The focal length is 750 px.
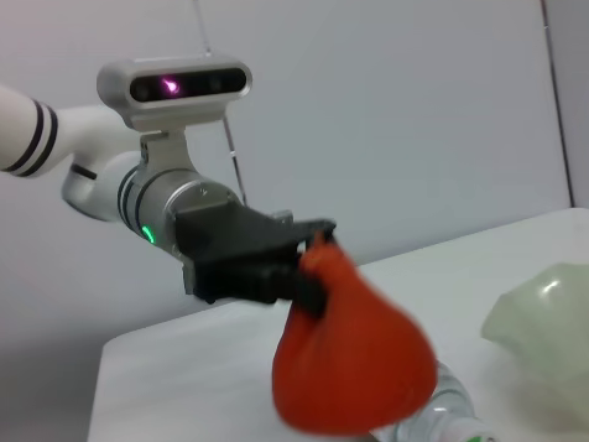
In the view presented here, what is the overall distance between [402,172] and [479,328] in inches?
12.46

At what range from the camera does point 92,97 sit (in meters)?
0.83

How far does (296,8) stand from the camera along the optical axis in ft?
2.78

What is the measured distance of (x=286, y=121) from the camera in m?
0.87

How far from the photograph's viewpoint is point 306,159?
88.6cm

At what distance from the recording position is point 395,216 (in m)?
0.92

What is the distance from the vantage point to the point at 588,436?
0.43 metres

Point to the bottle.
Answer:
[439, 424]

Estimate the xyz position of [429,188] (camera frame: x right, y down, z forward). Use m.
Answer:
(0.167, -0.040, 0.913)

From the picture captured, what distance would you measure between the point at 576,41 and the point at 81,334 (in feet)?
2.14

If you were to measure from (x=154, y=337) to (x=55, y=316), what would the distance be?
0.409 ft

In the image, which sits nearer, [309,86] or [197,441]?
[197,441]

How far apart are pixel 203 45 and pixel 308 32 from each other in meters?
0.12

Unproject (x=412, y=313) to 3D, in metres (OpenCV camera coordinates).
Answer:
(0.111, 0.087, 0.699)

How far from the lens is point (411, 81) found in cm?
88.4

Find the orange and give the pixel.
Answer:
(347, 358)

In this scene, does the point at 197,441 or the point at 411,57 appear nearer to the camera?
the point at 197,441

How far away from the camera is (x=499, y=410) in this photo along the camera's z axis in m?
0.48
